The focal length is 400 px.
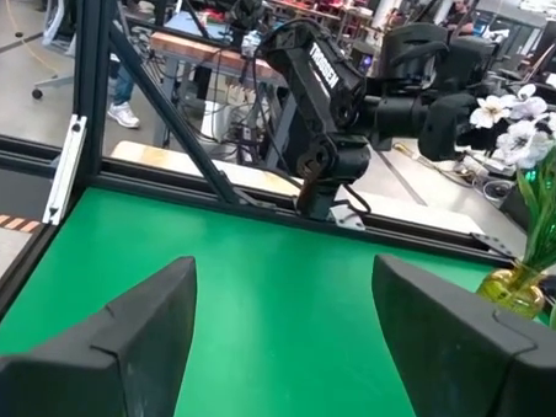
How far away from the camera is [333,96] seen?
1.898 feet

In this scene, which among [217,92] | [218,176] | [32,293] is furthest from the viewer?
[217,92]

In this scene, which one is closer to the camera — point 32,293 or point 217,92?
point 32,293

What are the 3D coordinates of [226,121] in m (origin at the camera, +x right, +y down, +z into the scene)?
(-0.372, -0.626, 2.829)

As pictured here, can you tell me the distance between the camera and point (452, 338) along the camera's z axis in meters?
0.074

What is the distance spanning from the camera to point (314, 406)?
0.385 m

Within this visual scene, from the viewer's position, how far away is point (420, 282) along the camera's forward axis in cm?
8.7

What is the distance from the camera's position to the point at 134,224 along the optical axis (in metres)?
0.528

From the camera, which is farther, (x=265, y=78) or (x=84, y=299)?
(x=265, y=78)

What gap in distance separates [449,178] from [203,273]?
376.0 cm

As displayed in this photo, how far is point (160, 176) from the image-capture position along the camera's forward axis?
2.072 ft

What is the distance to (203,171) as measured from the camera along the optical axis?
592mm

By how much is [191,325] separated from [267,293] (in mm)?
410

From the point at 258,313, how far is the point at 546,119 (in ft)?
1.139

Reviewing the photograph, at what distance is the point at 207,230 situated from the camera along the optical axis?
56.7 cm

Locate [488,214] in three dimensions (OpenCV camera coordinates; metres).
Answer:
(1.694, 0.049, 3.362)

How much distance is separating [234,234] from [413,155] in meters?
3.813

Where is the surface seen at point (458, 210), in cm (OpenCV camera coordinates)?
(140.4, 1.9, 325.0)

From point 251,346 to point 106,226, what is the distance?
9.79 inches

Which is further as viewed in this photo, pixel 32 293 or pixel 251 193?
pixel 251 193

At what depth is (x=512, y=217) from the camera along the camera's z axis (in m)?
3.433

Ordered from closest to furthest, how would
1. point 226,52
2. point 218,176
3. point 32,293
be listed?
point 32,293 < point 218,176 < point 226,52

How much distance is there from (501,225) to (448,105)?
3.245 metres
